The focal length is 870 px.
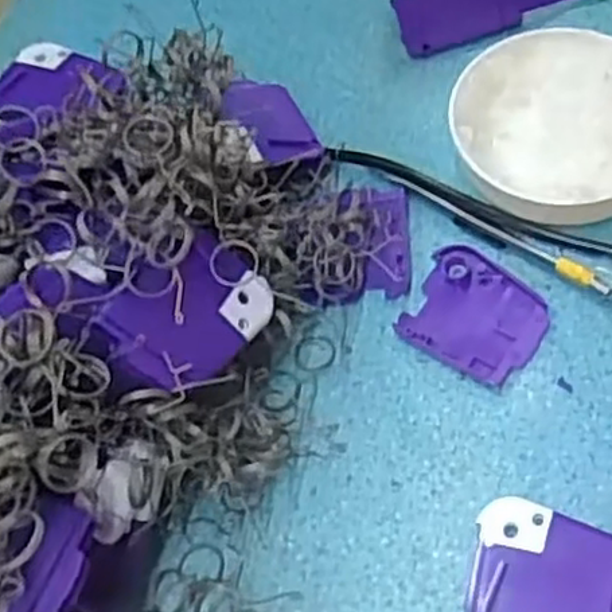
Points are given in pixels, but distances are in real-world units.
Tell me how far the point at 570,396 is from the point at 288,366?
0.407 feet

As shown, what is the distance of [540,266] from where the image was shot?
0.384 meters

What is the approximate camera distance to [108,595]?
355 millimetres

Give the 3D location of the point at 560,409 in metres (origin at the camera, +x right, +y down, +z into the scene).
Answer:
(0.107, 0.044, 0.355)

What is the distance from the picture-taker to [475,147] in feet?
1.313

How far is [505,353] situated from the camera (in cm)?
36.9

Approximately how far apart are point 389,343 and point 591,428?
96 millimetres

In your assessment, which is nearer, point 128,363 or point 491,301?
point 128,363

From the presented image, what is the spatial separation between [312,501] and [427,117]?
0.660 feet

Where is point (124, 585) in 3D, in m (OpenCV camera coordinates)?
(-0.066, 0.107, 0.358)

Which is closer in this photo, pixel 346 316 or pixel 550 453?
pixel 550 453

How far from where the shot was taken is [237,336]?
0.355 meters

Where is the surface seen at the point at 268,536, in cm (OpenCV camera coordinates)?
(-1.3, 9.1, 36.0)

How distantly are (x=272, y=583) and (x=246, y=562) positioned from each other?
13 millimetres

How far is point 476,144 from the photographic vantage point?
1.323 feet

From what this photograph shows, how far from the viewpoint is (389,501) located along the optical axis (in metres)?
0.356

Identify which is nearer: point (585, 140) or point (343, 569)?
point (343, 569)

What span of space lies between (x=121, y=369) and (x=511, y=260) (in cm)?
17.3

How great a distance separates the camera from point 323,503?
0.362 m

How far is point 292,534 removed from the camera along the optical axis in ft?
1.175
